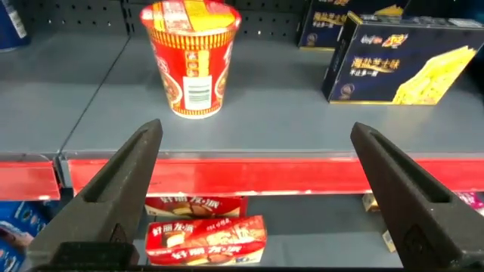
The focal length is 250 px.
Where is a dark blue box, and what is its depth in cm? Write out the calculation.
Pixel: (404, 60)
Opposite edges: (401, 104), (405, 16)
Size in the image = √((405 − 401)² + (104 − 16)²) = 88 px
Physical size ≈ 11.4 cm
Distance from the camera = focal length × physical size ÷ size in the image = 250 × 11.4 ÷ 88 = 32.4 cm
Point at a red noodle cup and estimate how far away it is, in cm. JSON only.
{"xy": [193, 56], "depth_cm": 23.5}
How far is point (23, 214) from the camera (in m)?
0.50
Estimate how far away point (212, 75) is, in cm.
25.8
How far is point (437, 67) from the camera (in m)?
0.30
